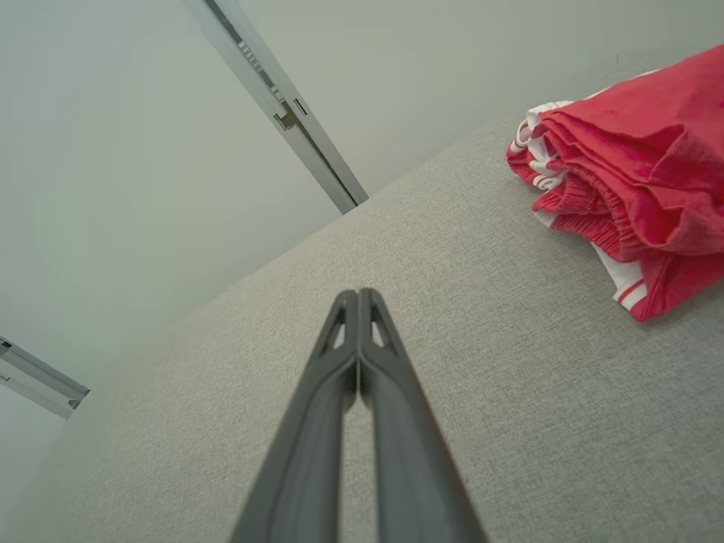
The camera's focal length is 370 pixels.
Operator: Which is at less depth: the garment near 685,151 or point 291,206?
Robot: The garment near 685,151
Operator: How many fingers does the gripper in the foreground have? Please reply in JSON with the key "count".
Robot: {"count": 2}
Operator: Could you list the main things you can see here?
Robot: Crumpled cloth, grey textured surface, pale panels, metal strips, gripper
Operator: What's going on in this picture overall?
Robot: A gripper with its two grey fingers together points out over a grey, textured surface. A bunched-up red cloth item with white trim lies on the right, partly cut off by the edge of the photo. Behind the surface are plain pale panels with metal strips between them, and the view is tilted.
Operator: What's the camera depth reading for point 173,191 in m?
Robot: About 0.784 m
